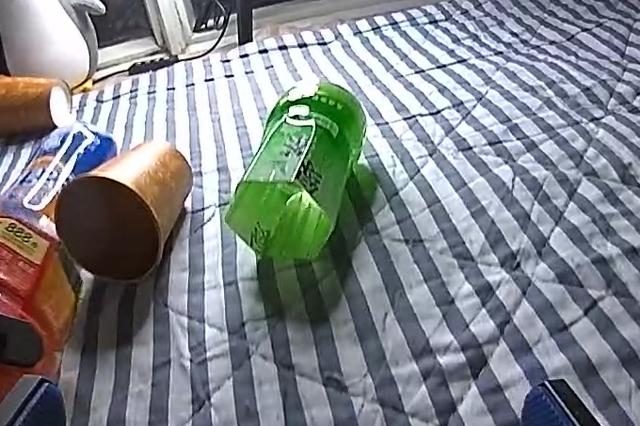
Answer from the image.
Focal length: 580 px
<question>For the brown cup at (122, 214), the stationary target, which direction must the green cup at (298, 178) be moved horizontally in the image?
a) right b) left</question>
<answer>b</answer>
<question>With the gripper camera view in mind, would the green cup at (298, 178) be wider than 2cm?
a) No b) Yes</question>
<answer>b</answer>
